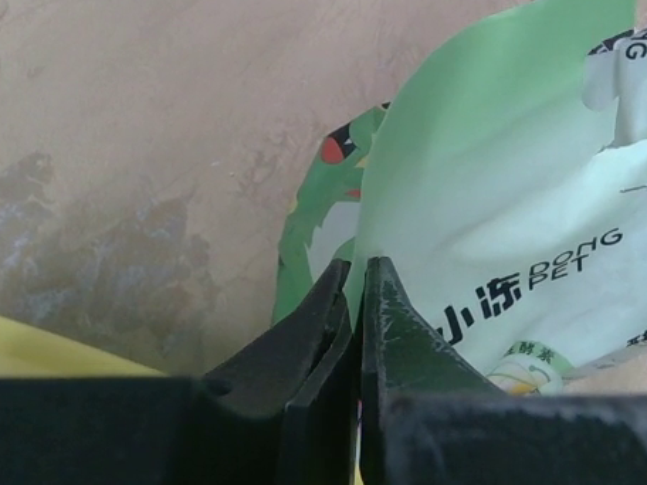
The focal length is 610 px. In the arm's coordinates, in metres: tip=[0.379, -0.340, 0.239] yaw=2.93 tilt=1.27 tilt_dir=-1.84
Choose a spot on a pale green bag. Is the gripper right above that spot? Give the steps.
Pale green bag: at (525, 192)
Spot straight below the gripper: (313, 374)
Gap right in the image: about 0.042 m
Gap up in the image: about 0.023 m
Image right, in the arm's axes = (cos(yaw), sin(yaw)) = (cos(2.93), sin(2.93)) = (-0.978, 0.210)
Image up, in the arm's axes = (-sin(yaw), cos(yaw)) = (-0.210, -0.978)
Move = gap right * image right + gap up * image up = 0.042 * (-0.978, 0.210) + 0.023 * (-0.210, -0.978) = (-0.046, -0.014) m
Target = tip + move = (0.379, -0.340) + (-0.046, -0.014) = (0.333, -0.354) m
Distance to move = sqrt((-0.046)^2 + (-0.014)^2) = 0.048 m
Lined up (within 0.02 m)? 0.048 >= 0.02, so no
